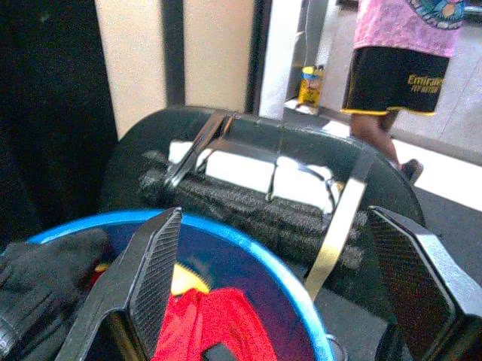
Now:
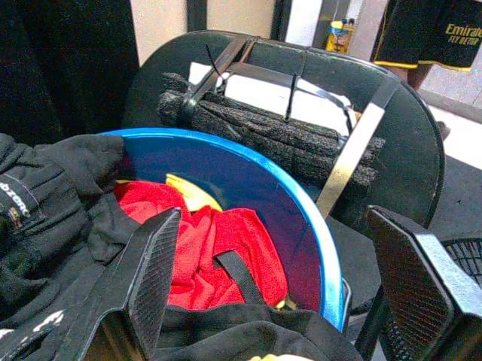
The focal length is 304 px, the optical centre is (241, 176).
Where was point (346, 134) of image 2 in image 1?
[330, 211]
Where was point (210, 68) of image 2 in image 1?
[190, 146]
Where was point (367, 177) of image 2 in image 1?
[355, 259]
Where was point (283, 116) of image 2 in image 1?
[266, 194]
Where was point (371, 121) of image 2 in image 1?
[353, 197]
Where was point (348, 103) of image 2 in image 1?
[329, 176]
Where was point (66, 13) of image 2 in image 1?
[43, 99]
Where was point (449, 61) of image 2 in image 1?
[414, 107]
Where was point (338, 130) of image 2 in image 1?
[321, 207]
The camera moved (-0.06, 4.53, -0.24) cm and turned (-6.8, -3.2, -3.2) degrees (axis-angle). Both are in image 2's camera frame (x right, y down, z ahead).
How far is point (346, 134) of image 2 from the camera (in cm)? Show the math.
In image 1: (330, 211)
Lens distortion: small
Corrected for the turn = (330, 211) rotated by (6.8, 3.2, 3.2) degrees = (347, 181)
Disparity in y = 181 − 134 = 47 px
Pixels from centre = 181 − 176 = 5 px
Depth = (focal length × move down − pixels from centre × move ahead) / disparity = (304 × 4.53 − 5 × (-0.24)) / 47 = (1377.12 − (-1.2)) / 47 = 1378.32 / 47 = 29.3 cm
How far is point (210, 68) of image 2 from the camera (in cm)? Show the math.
In image 1: (190, 146)
Lens distortion: small
Corrected for the turn = (190, 146) rotated by (6.8, 3.2, 3.2) degrees = (209, 107)
Disparity in y = 107 − 68 = 39 px
Pixels from centre = 107 − 176 = -69 px
Depth = (focal length × move down − pixels from centre × move ahead) / disparity = (304 × 4.53 − (-69) × (-0.24)) / 39 = (1377.12 − 16.56) / 39 = 1360.56 / 39 = 34.9 cm
